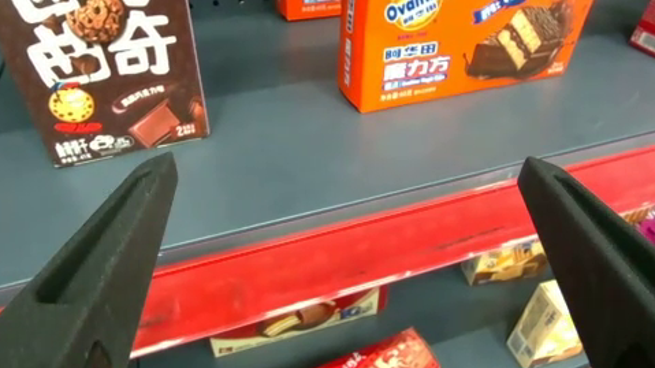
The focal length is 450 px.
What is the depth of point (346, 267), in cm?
24.1
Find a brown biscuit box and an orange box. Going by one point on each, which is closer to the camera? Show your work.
Brown biscuit box: pixel (82, 47), depth ≈ 22.9 cm
Orange box: pixel (486, 19), depth ≈ 30.1 cm
Depths: 22.9 < 30.1
Answer: brown biscuit box
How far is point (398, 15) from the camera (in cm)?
27.6
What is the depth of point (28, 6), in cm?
20.8
